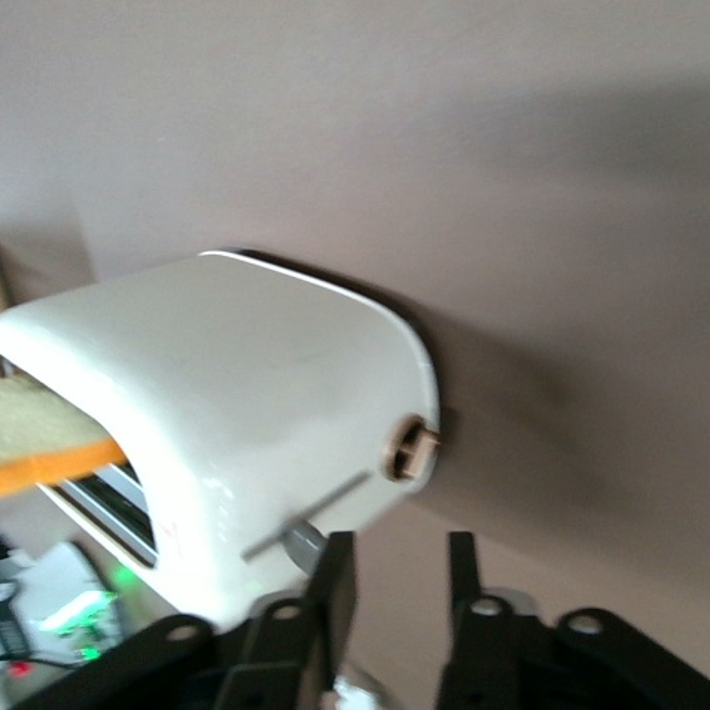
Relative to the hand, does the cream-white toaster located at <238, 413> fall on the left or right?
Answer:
Pretty sure it's left.
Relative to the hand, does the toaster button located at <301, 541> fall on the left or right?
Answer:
Pretty sure it's left.
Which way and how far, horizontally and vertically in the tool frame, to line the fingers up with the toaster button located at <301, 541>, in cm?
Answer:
It's 5.2 centimeters to the left and 4.1 centimeters down.
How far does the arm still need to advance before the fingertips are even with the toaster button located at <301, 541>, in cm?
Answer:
9.2 centimeters more.
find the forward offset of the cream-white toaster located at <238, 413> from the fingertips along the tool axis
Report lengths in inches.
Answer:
Estimated 3.6 inches.
